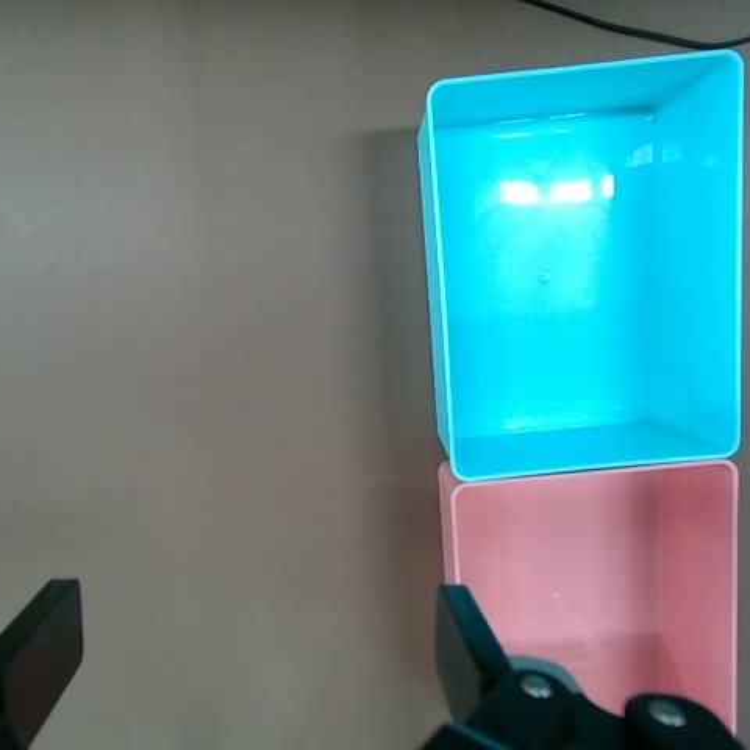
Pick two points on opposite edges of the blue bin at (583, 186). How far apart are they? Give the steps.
Physical size ≈ 32.4 cm
Edge pixels: (578, 65), (604, 467)
Size in the image = √((604 - 578)² + (467 - 65)²) = 403 px
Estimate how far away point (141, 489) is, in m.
0.616
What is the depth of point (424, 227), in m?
0.569
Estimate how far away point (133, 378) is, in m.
0.599
